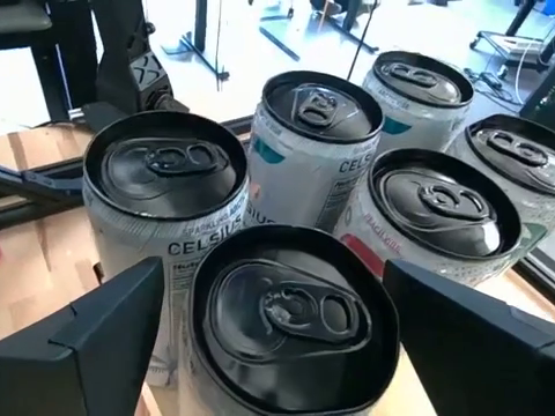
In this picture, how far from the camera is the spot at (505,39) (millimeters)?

3312 mm or so.

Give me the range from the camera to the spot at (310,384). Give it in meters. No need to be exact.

About 0.09 m from the camera.

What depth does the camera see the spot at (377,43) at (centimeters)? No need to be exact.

About 316 cm.

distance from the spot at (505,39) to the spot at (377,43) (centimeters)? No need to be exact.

Approximately 112 cm.

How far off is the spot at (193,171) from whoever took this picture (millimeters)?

About 120 mm.

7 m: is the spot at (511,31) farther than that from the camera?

nope

